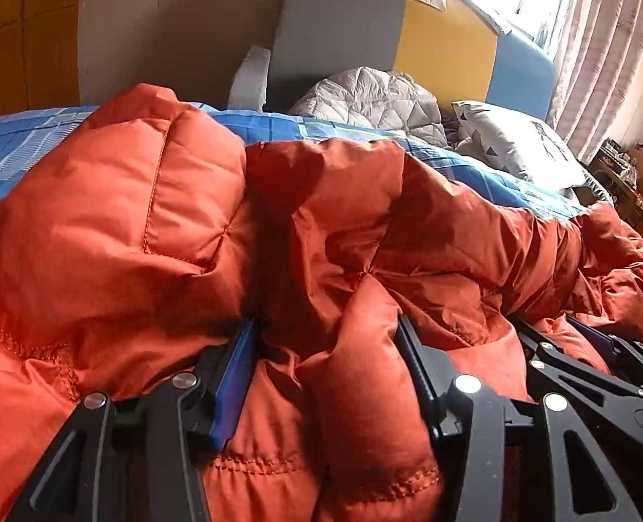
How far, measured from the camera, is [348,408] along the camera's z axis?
0.076m

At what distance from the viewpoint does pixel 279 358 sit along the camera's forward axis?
10.5cm

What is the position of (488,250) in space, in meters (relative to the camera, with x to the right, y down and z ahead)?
(0.073, -0.004, 0.126)

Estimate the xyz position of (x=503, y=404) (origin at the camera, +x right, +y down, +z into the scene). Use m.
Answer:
(0.045, 0.036, 0.064)

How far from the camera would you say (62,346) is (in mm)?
82

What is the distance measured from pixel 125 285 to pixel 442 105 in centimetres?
104.7

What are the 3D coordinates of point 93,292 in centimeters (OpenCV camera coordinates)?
(-7.4, 1.1, 8.4)

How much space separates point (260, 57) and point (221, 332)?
0.735m

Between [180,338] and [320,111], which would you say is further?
[320,111]

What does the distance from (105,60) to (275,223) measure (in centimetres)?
141.1

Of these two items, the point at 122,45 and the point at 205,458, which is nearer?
the point at 205,458

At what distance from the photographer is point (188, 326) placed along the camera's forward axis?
4.03 inches

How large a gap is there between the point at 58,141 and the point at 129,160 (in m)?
0.245

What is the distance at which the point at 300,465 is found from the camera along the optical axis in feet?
0.241

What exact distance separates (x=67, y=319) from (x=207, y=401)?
5.8 cm

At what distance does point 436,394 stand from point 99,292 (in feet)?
0.344

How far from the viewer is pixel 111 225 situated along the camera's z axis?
8.7 centimetres

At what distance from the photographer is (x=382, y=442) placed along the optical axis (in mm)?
66

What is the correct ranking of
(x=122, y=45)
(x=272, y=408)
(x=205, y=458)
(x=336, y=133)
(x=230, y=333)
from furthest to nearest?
1. (x=122, y=45)
2. (x=336, y=133)
3. (x=230, y=333)
4. (x=272, y=408)
5. (x=205, y=458)

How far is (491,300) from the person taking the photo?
130 millimetres

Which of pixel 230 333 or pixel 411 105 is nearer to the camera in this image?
pixel 230 333

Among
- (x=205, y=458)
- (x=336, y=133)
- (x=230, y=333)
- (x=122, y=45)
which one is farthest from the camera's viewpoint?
(x=122, y=45)

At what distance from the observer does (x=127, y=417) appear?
6.3cm
